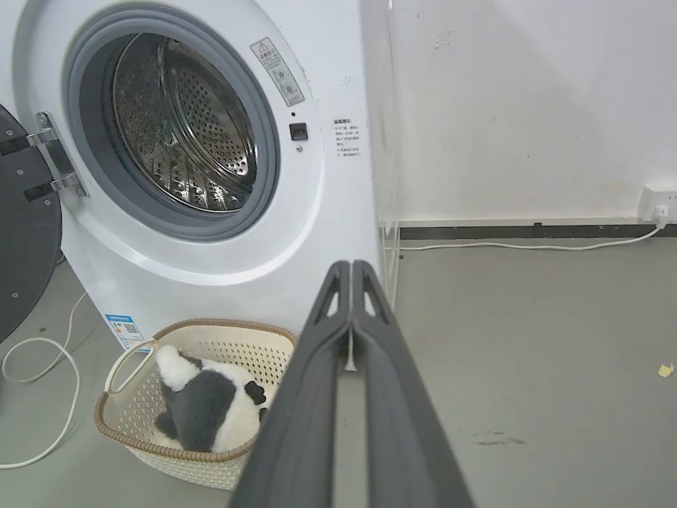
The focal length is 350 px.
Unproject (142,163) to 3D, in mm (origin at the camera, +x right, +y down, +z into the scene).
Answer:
(-364, -169, 637)

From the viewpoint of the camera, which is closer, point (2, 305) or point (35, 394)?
point (2, 305)

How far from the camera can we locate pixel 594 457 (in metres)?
0.508

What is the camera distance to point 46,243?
54.7 centimetres

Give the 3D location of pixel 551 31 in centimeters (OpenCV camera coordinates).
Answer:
(47.4, -49.6, 73.8)

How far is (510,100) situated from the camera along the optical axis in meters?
0.826

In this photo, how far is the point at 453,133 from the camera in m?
0.894

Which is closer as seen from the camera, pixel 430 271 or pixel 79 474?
pixel 79 474

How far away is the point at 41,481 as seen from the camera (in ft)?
1.917

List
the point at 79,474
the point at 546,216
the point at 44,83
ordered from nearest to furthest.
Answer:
the point at 44,83 < the point at 79,474 < the point at 546,216

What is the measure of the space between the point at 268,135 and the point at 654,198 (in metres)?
0.986

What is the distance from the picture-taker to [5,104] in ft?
1.655

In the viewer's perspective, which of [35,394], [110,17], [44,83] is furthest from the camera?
[35,394]

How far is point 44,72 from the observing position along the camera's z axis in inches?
19.02

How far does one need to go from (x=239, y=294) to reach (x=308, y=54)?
1.304 feet

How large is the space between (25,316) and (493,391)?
0.806 meters

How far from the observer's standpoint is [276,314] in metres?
0.620

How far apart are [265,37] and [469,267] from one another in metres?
0.760

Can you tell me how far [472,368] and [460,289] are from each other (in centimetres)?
24.4

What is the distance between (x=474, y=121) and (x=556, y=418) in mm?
684

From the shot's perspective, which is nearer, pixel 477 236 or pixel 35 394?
pixel 35 394

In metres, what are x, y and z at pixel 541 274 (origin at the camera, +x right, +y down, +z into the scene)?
(0.522, 0.053, 0.875)

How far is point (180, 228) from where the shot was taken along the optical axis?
587mm
